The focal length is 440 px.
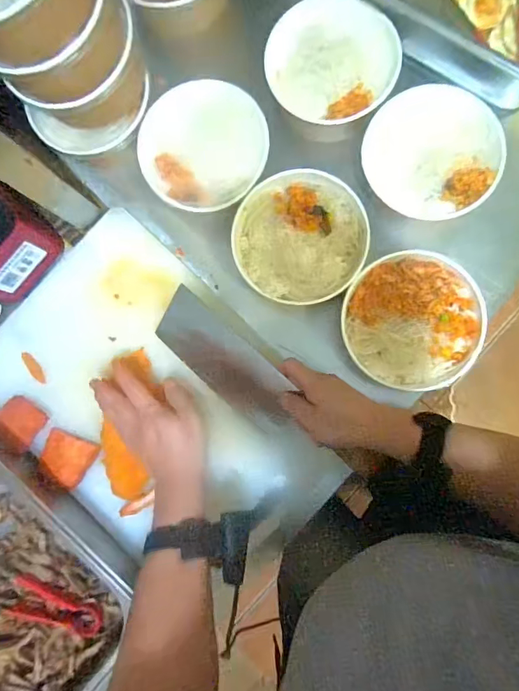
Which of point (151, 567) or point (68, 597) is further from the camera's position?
point (68, 597)

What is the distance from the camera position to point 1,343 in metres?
0.595

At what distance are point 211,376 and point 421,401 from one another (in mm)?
977

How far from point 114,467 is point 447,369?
1.388 feet

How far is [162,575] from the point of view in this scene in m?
0.374

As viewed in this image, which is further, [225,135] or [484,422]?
[484,422]

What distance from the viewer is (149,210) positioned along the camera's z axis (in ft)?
2.157

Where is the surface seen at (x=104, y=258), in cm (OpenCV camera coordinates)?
(-20.4, -11.5, 58.4)

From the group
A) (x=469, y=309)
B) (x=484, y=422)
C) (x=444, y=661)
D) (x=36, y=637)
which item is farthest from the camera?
(x=484, y=422)

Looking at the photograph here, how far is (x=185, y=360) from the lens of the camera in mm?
561

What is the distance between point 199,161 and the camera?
570 millimetres

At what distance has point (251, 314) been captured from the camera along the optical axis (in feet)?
1.923

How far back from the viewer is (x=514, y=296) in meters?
1.291

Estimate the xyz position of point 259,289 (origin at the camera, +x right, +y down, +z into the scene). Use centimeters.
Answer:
(0.1, -6.6, 51.8)

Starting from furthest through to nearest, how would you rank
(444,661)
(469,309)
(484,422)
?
(484,422) > (469,309) > (444,661)

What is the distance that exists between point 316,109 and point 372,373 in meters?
0.332

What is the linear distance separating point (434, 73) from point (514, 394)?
1.097m

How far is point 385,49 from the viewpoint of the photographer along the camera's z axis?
0.529 metres

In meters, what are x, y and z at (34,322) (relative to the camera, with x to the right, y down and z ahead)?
(-0.299, -0.030, 0.593)

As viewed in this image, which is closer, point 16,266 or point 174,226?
point 16,266

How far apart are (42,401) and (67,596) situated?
0.248 metres

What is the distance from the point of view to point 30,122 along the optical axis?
1.840 ft

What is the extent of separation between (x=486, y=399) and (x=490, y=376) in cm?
7.6
